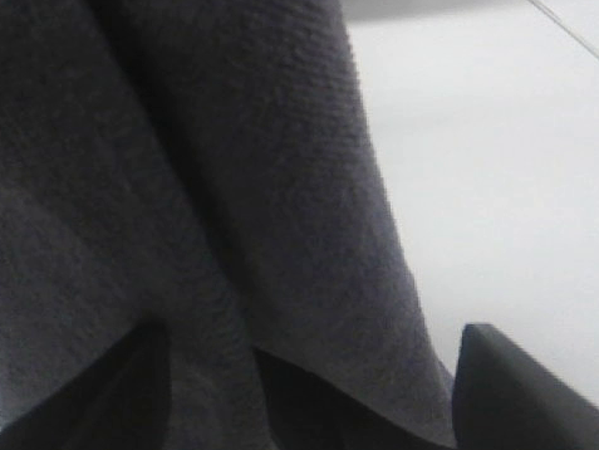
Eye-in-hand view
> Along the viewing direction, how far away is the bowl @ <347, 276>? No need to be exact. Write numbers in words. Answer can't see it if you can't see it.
can't see it
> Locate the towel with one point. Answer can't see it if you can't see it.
<162, 177>
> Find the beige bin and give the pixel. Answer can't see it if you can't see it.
can't see it
